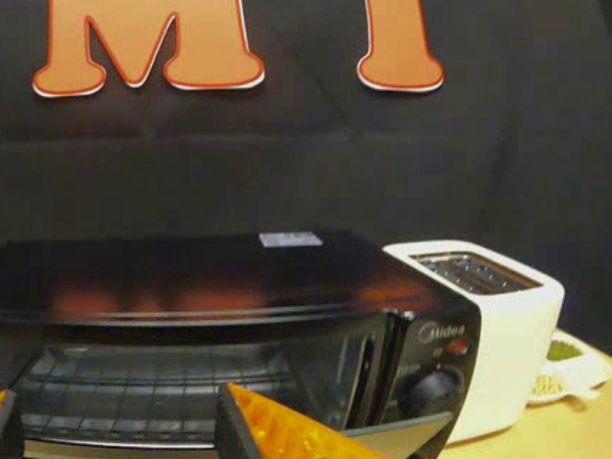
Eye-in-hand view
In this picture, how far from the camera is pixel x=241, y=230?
approximately 64.8 centimeters
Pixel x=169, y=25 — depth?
approximately 57.3 centimeters
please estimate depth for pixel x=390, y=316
approximately 21.5 centimeters
